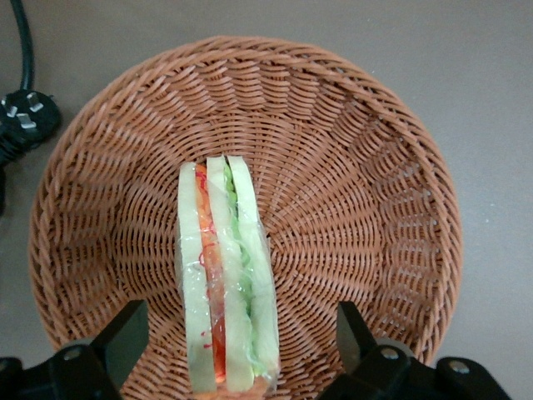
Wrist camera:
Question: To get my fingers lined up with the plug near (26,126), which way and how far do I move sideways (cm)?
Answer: left by 16.3 centimetres

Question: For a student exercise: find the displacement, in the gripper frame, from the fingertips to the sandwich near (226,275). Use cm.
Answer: left by 1.0 centimetres, then up by 1.3 centimetres, then forward by 1.0 centimetres

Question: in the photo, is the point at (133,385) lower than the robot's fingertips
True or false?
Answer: true

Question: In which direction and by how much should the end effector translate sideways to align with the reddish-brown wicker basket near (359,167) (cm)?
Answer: right by 8.4 centimetres

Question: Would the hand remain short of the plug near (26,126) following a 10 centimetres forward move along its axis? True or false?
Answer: false

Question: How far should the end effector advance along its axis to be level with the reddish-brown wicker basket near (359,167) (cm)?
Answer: 10.4 centimetres

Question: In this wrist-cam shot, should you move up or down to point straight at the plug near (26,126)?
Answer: up

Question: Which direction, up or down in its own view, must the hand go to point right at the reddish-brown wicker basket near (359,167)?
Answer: up

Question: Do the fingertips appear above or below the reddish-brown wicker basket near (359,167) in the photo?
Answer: below

